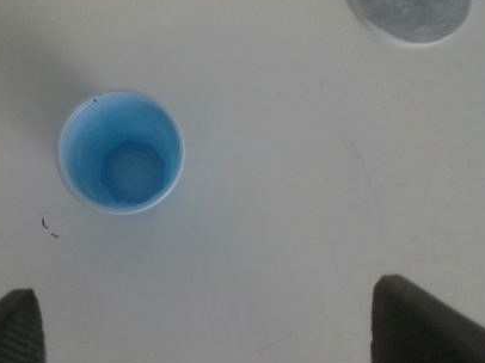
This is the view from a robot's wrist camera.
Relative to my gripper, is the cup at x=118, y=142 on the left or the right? For the cup at x=118, y=142, it's left.
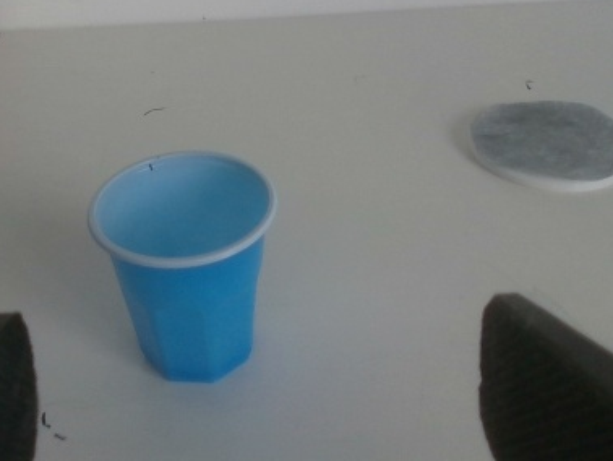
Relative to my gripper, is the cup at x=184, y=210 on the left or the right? For the cup at x=184, y=210, it's left.
